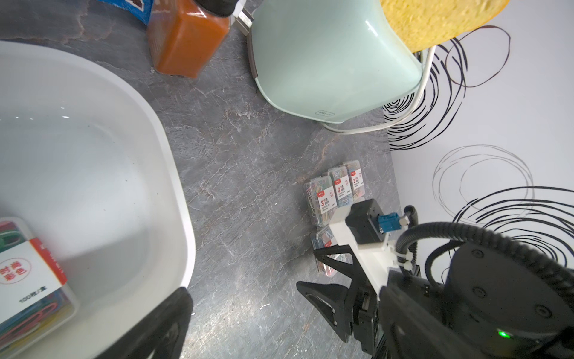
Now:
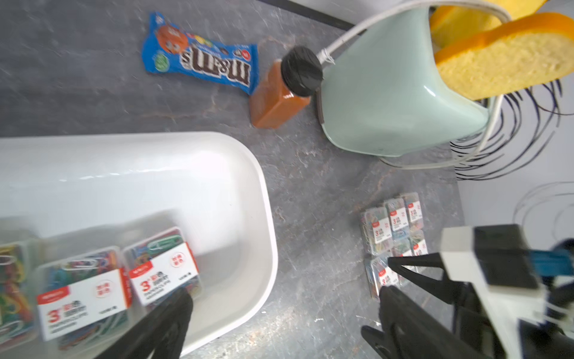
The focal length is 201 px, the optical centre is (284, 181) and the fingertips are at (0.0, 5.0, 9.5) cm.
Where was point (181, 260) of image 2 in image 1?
[21, 271]
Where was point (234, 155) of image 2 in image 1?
[113, 100]
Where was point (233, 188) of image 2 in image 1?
[129, 156]
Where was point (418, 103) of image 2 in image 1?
[357, 47]
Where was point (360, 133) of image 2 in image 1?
[299, 87]
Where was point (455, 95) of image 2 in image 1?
[396, 39]
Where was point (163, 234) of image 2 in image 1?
out of view
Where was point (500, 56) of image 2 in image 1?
out of view
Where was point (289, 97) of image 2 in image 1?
[196, 17]
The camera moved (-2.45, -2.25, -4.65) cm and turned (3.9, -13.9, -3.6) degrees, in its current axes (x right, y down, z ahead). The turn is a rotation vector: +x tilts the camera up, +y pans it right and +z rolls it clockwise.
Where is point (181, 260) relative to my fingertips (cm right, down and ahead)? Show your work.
In image 1: (21, 271)
Lens distortion: small
With the camera's turn undone = (21, 271) rotated by (-3.9, 13.9, 3.6) degrees = (114, 253)
Parallax in x = 114 - 181 = -67 px
Pixels from centre = 114 - 284 = -170 px
Depth = (focal length * move right - pixels from centre * move ahead) / parallax = (201 * (-2.45) - (-170) * (-4.65)) / (-67) = (-492.45 - 790.5) / (-67) = -1282.95 / (-67) = 19.1 cm
Right of the camera: about -9.8 cm
Down from the camera: about 7.0 cm
Offset = (right, down, depth) - fingertips = (-9.8, 7.0, 19.1) - (0.0, 5.0, 9.5) = (-9.8, 2.0, 9.6) cm
Between the fingers? no
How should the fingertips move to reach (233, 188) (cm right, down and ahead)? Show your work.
In image 1: (129, 156)
Lens distortion: small
With the camera's turn undone = (129, 156) rotated by (-3.9, 13.9, 3.6) degrees = (197, 165)
Parallax in x = 197 - 233 = -36 px
Pixels from centre = 197 - 284 = -87 px
Depth = (focal length * move right - pixels from centre * move ahead) / parallax = (201 * (-2.45) - (-87) * (-4.65)) / (-36) = (-492.45 - 404.55) / (-36) = -897 / (-36) = 24.9 cm
Right of the camera = (x - centre x) * depth / focal length = (233 - 284) * 24.9 / 201 = -6.3 cm
Down from the camera = (y - centre y) * depth / focal length = (188 - 181) * 24.9 / 201 = 0.9 cm
Offset = (right, down, depth) - fingertips = (-6.3, 0.9, 24.9) - (0.0, 5.0, 9.5) = (-6.3, -4.1, 15.4) cm
Between the fingers? no
